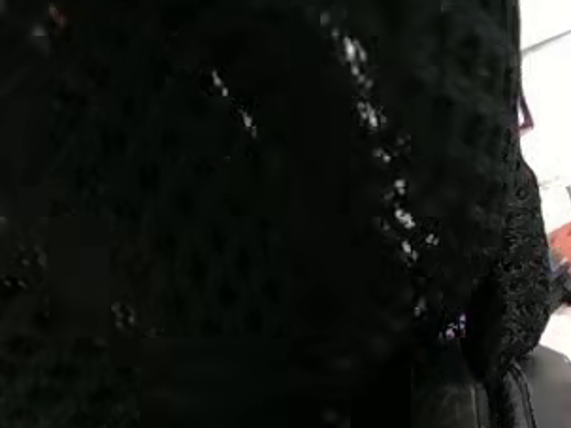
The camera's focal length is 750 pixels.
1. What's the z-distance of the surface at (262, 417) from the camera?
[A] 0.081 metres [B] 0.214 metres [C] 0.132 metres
A
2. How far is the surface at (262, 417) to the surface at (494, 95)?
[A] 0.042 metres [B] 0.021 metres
A
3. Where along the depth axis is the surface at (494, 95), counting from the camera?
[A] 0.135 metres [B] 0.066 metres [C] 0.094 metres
B
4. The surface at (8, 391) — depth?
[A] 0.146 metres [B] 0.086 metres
B
